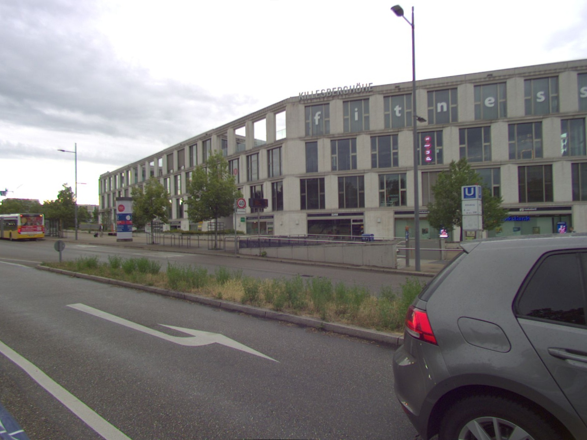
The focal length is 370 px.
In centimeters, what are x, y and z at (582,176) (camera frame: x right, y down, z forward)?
(2596, -382, 3414)

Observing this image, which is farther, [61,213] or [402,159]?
[61,213]

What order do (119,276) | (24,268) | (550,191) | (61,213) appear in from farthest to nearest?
(61,213) > (550,191) > (24,268) > (119,276)

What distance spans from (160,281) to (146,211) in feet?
68.5

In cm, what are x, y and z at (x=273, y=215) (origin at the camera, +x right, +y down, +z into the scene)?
(-230, -47, 4252)

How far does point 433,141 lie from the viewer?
37171mm

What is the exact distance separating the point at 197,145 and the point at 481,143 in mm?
38402

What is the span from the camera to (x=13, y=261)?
16301 millimetres

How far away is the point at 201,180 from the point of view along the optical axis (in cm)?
2365

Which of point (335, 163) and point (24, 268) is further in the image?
point (335, 163)

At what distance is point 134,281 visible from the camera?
917cm

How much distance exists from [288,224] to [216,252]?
17311 mm

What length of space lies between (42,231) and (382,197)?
39.7 m

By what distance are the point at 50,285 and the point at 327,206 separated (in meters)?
32.1

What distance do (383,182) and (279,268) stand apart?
2738 cm

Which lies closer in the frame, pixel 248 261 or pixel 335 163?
pixel 248 261

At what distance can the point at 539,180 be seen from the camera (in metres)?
38.6

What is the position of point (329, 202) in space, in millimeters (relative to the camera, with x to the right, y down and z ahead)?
(3849, -1792, 39439)

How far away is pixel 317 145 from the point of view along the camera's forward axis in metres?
40.0

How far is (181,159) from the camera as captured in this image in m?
60.2

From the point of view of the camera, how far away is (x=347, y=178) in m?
39.6

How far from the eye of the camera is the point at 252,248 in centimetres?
2077

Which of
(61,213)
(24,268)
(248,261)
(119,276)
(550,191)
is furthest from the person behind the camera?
(61,213)
